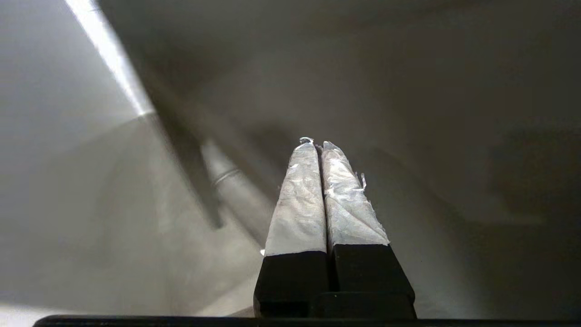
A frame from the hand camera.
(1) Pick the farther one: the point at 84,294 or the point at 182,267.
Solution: point at 182,267
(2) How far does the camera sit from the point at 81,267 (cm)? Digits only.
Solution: 36.9
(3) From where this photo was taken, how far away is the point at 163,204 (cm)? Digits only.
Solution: 77.6
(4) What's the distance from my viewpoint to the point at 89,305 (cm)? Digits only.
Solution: 36.4
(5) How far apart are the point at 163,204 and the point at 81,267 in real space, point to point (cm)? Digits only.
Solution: 41.4
